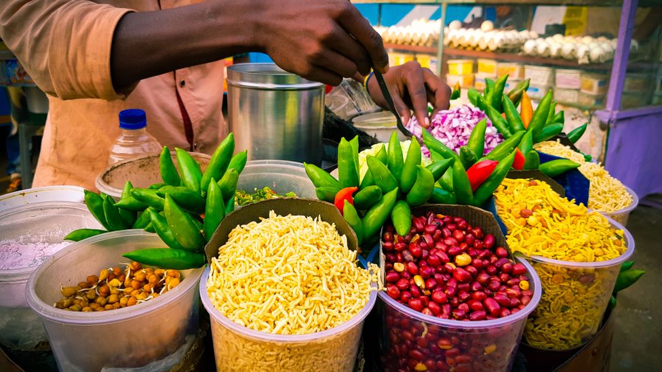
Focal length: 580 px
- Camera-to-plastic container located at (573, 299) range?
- ~660 mm
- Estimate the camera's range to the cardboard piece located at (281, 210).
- ~645 mm
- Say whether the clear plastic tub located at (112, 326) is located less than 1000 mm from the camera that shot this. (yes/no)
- yes
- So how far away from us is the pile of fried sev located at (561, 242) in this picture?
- ~668 mm
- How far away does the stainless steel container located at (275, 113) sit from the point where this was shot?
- ~890 mm
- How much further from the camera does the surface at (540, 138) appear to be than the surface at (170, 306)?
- ~439 mm
